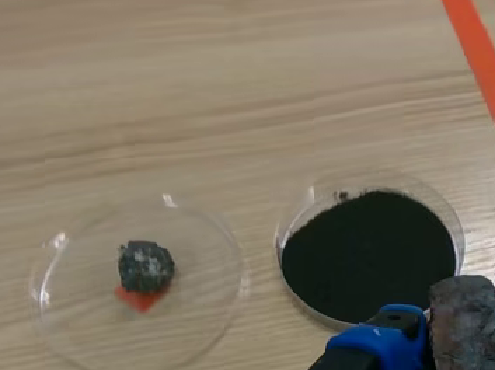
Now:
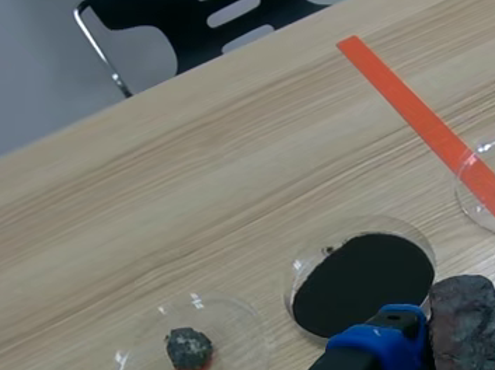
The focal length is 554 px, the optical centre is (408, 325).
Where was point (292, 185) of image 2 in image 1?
[319, 98]
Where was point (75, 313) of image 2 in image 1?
[11, 167]
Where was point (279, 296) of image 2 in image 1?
[270, 233]
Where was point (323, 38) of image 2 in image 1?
out of view
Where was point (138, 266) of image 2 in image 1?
[106, 135]
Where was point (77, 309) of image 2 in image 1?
[16, 163]
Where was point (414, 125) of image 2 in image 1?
[478, 76]
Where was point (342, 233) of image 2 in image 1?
[363, 180]
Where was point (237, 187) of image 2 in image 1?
[253, 76]
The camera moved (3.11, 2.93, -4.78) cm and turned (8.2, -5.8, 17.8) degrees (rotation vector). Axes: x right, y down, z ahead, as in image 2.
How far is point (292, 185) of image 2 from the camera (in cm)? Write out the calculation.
Same point in image 1: (319, 98)
Lens distortion: small
Without the rotation = (319, 98) rotated by (-8.2, 5.8, -17.8) degrees = (328, 215)
Disparity in x = 328 - 292 = 36 px
Pixels from centre = 328 - 408 = -80 px
Depth = (focal length * move right - pixels from centre * move ahead) / disparity = (554 * 3.11 - (-80) * (-4.78)) / 36 = (1722.94 - 382.4) / 36 = 1340.54 / 36 = 37.2 cm
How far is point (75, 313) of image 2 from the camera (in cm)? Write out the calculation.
Same point in image 1: (11, 167)
Lens distortion: too large to triangulate
Depth by eye ≈ 34.6 cm
